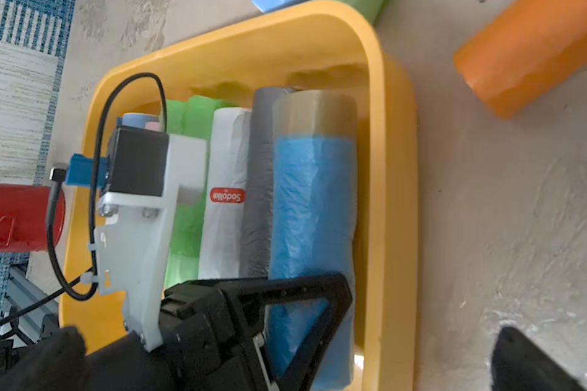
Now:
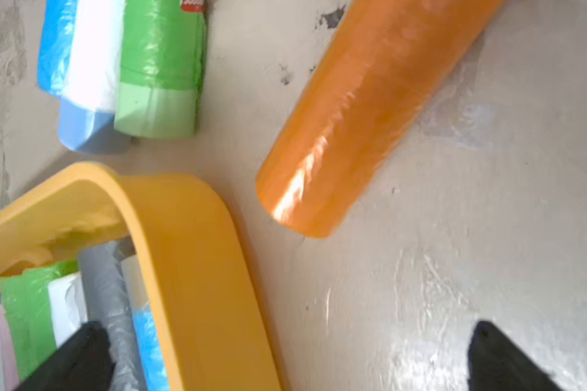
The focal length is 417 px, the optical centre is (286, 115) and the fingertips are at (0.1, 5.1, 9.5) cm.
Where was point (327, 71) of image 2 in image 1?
out of view
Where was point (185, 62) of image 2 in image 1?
out of view
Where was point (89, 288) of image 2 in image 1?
[256, 118]
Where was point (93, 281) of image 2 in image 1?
[262, 113]
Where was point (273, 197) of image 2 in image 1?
[474, 68]
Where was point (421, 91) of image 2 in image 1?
out of view
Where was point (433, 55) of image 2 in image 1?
out of view
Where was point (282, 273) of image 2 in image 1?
[431, 155]
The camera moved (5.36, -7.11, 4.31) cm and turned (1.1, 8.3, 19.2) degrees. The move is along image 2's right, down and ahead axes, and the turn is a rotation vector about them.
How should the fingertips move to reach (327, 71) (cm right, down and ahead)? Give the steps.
Match in image 1: out of view, so can't triangulate
Depth by eye: about 15.5 cm
Right of the camera = (x - centre x) * depth / focal length = (327 - 286) * 15.5 / 417 = 1.5 cm
Down from the camera = (y - centre y) * depth / focal length = (71 - 115) * 15.5 / 417 = -1.6 cm
Offset = (right, down, depth) - fingertips = (1.5, -1.6, 15.5) - (0.1, 5.1, 9.5) = (1.4, -6.7, 6.0) cm
Between the fingers? no
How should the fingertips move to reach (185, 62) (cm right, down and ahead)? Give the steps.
Match in image 1: out of view, so can't triangulate
Depth by eye: about 23.5 cm
Right of the camera: about -5.7 cm
Down from the camera: about -2.8 cm
Offset = (right, down, depth) - fingertips = (-5.7, -2.8, 23.5) - (0.1, 5.1, 9.5) = (-5.8, -7.9, 14.0) cm
Between the fingers? no
